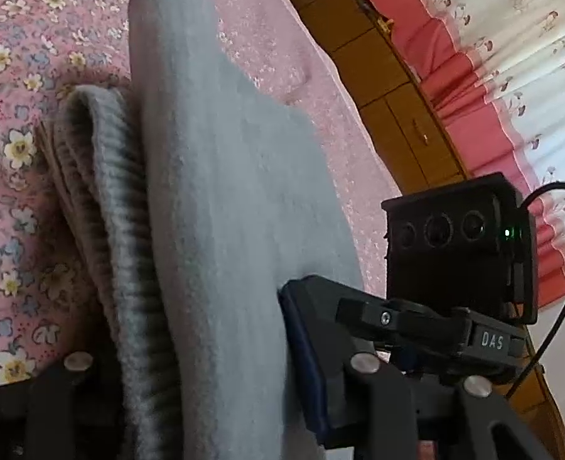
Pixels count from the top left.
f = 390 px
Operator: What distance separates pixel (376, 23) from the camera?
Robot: Looks like 227 centimeters.
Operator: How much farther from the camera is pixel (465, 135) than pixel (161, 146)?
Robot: Around 218 centimeters, I think.
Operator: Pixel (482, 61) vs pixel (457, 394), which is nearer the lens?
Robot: Pixel (457, 394) is closer to the camera.
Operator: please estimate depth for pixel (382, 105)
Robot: It's 221 centimeters away.
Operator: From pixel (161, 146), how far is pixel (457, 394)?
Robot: Straight line: 10 centimeters.
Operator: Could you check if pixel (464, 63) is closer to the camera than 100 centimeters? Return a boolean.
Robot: false
